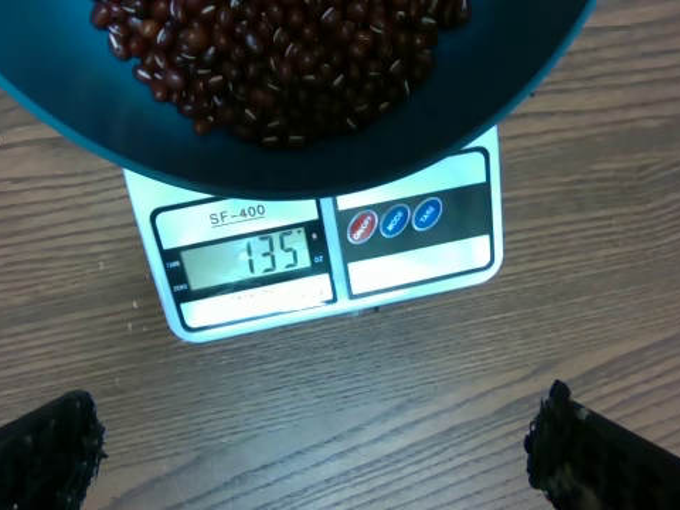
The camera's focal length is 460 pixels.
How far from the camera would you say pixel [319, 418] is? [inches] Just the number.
9.1

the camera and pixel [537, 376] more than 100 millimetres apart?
Yes

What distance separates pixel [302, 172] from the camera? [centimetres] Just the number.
12.8

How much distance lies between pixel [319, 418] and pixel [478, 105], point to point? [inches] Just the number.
6.7

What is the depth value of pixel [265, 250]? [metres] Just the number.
0.193

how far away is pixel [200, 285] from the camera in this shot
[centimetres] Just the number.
19.3

